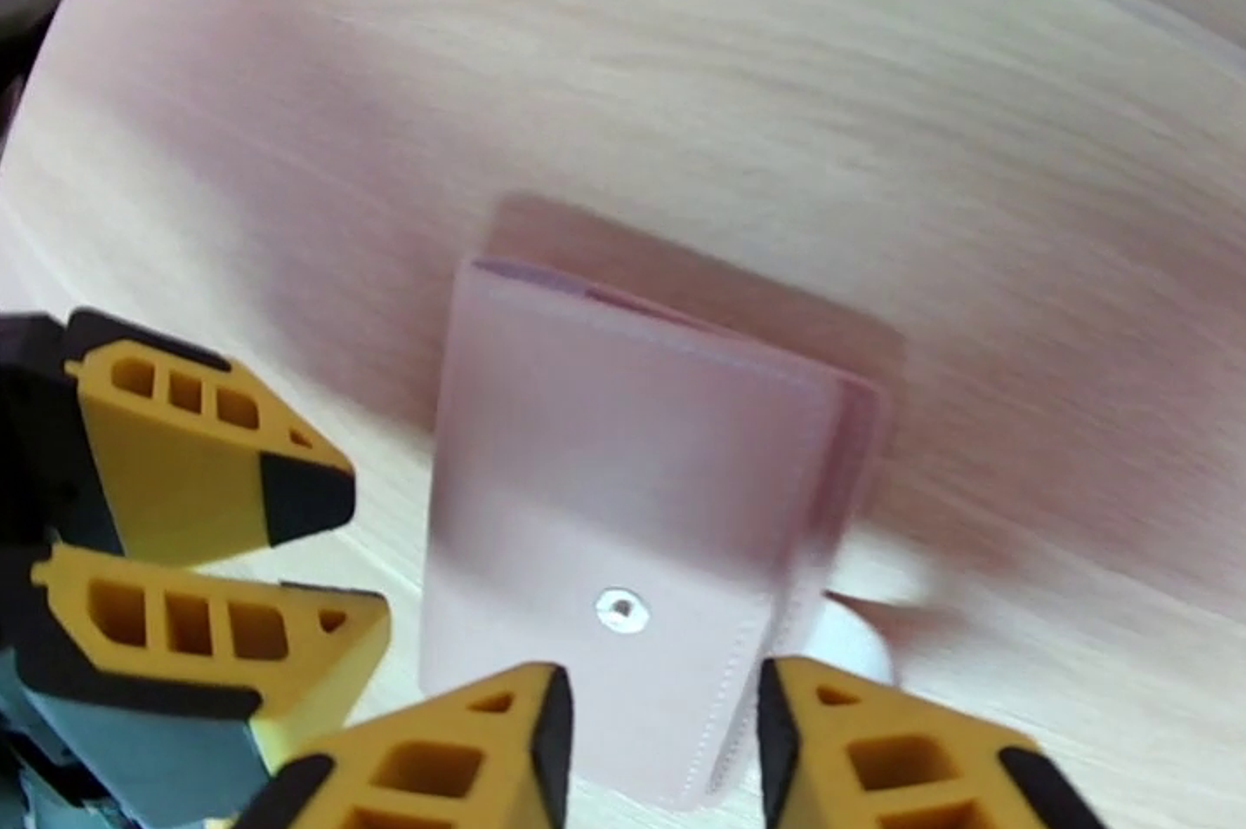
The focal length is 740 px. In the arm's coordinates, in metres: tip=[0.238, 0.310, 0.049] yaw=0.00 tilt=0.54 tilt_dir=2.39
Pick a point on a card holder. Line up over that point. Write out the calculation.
Card holder: at (653, 477)
Spot straight below the gripper: (735, 603)
Offset right in the image ≈ -0.014 m
Offset up in the image ≈ 0.021 m
Image right, in the arm's axes = (cos(yaw), sin(yaw)) = (cos(0.00), sin(0.00)) = (1.000, 0.000)
Image up, in the arm's axes = (-sin(yaw), cos(yaw)) = (0.000, 1.000)
Move = offset right × image right + offset up × image up = -0.014 × (1.000, 0.000) + 0.021 × (0.000, 1.000) = (-0.014, 0.021) m
Goal = tip + move = (0.238, 0.310) + (-0.014, 0.021) = (0.224, 0.331) m
Distance to move = √((-0.014)² + 0.021²) = 0.025 m
Lined up already (within 0.02 m)? 0.025 ≥ 0.02, so no
